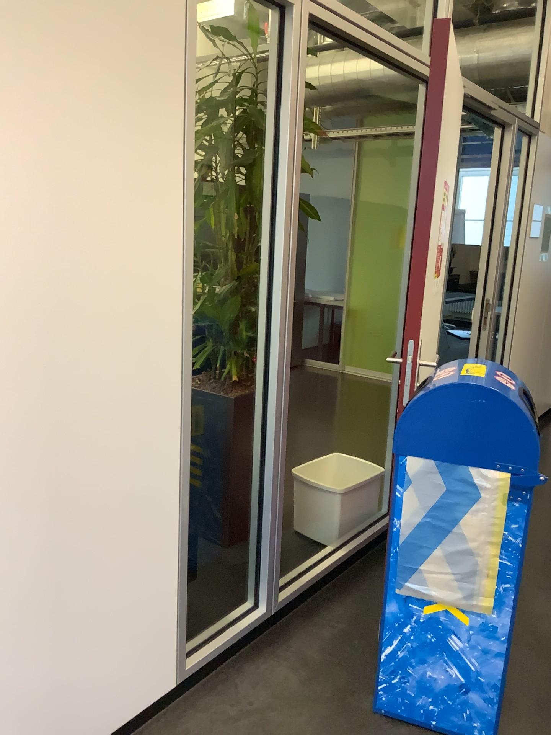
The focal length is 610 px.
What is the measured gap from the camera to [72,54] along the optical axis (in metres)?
1.27

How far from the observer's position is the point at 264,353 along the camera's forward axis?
208cm

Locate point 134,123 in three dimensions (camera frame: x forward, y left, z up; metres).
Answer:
(1.42, 0.32, 0.55)

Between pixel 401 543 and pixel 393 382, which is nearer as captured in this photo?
pixel 401 543

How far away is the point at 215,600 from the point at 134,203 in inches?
63.2

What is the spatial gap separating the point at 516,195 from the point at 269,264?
2.58m

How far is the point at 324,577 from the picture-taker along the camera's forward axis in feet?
8.31

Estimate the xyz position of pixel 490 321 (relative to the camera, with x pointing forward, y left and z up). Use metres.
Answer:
(4.11, -1.45, 0.25)

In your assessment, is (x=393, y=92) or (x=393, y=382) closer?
(x=393, y=92)

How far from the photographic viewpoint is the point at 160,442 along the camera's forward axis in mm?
1673

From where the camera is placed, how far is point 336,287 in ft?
9.27

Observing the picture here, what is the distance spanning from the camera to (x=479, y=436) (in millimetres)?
1633

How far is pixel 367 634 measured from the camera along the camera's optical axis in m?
2.27

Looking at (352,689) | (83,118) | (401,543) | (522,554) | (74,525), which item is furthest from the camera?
(522,554)

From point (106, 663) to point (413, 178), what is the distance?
5.48ft

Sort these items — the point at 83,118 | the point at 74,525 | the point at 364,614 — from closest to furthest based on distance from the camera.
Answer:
the point at 83,118, the point at 74,525, the point at 364,614

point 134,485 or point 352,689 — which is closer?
point 134,485

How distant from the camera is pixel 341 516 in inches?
115

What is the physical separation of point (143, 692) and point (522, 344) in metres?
3.22

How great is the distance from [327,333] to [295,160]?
3.16ft

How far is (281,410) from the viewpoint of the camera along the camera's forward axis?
6.88 ft

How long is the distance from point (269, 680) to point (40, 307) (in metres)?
1.44

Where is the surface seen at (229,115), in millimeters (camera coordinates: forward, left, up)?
(2568, 188, 1025)
